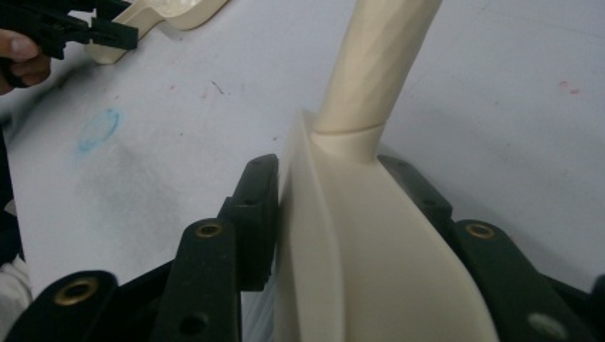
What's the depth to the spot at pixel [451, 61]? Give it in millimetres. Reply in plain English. Looking through the camera, the spot at pixel [451, 61] is about 176 millimetres away.
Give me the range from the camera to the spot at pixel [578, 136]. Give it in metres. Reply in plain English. Measured from the camera, the spot at pixel [578, 136] is 0.136 metres away.
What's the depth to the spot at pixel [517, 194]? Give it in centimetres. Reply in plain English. Looking through the camera, the spot at pixel [517, 194] is about 13.5 centimetres away.
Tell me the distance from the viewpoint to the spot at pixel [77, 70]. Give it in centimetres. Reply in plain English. The z-distance from the camera to the spot at pixel [77, 70] is 35.7 centimetres.
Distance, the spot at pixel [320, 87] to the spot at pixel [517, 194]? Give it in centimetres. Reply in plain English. The direct distance between the spot at pixel [320, 87] and the spot at pixel [517, 194] works out to 12.6 centimetres.
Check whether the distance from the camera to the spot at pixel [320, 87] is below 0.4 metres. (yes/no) Yes.
